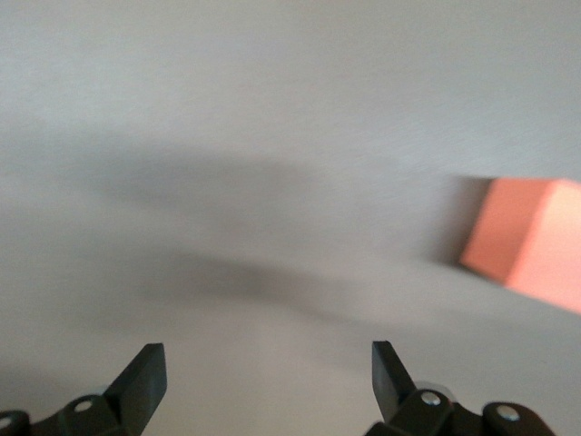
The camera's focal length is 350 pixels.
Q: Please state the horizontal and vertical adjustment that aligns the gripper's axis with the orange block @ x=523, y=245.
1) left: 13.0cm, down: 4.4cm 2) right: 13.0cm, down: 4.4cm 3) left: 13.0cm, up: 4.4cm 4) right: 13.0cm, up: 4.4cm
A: 4) right: 13.0cm, up: 4.4cm
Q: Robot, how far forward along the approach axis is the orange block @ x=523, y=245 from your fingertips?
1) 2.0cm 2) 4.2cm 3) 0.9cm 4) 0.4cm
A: 1) 2.0cm
